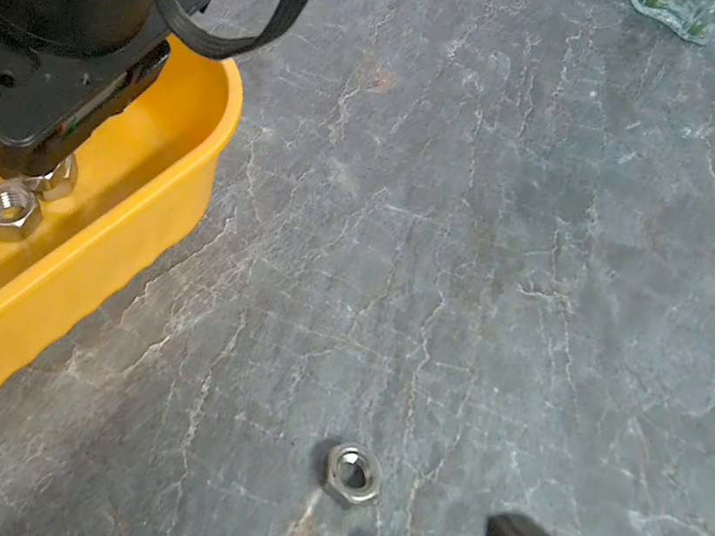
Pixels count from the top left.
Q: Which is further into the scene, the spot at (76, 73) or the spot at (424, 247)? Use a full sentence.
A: Of the two, the spot at (76, 73) and the spot at (424, 247), the farther is the spot at (424, 247).
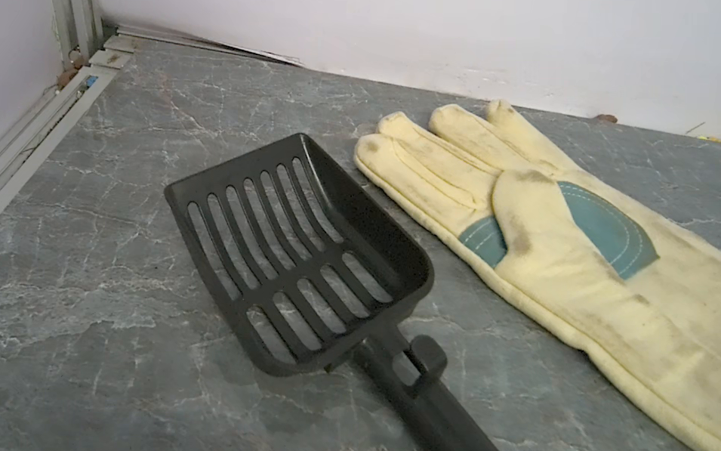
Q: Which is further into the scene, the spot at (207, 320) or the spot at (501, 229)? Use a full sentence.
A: Of the two, the spot at (207, 320) and the spot at (501, 229), the farther is the spot at (501, 229).
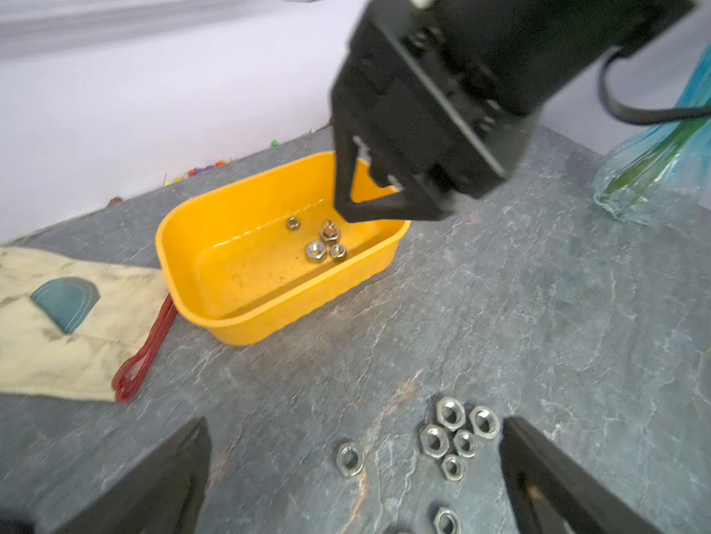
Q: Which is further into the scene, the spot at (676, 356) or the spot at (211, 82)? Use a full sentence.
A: Of the two, the spot at (676, 356) and the spot at (211, 82), the farther is the spot at (211, 82).
